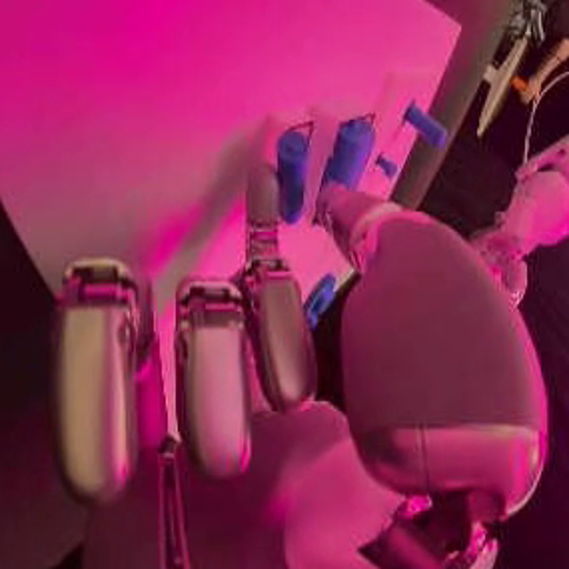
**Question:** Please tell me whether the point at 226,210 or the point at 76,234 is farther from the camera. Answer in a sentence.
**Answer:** It's the point at 226,210.

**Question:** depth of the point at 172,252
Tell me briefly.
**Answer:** Estimated at 13.0 centimeters.

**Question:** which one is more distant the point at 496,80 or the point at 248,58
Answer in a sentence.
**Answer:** That would be the point at 496,80.

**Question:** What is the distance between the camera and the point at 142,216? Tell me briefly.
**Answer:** 10.4 centimeters or so.

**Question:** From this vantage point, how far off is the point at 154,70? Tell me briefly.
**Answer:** 7.2 centimeters or so.

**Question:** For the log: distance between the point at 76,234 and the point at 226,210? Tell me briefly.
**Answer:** Best guess: 7.7 centimeters.

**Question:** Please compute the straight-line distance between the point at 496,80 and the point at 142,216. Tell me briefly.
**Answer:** Roughly 183.3 centimeters.

